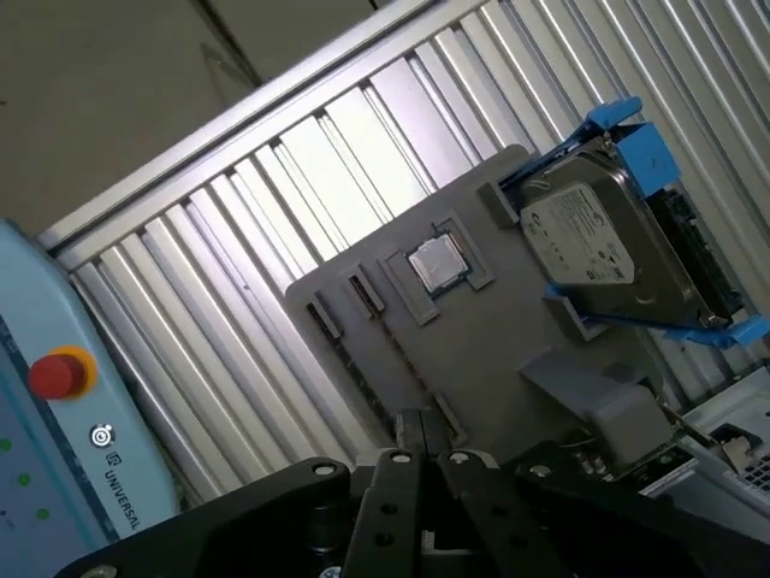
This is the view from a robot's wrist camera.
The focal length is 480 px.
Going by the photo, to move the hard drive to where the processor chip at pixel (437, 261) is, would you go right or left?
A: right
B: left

B: left

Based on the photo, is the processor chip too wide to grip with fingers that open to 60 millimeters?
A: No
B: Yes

A: No

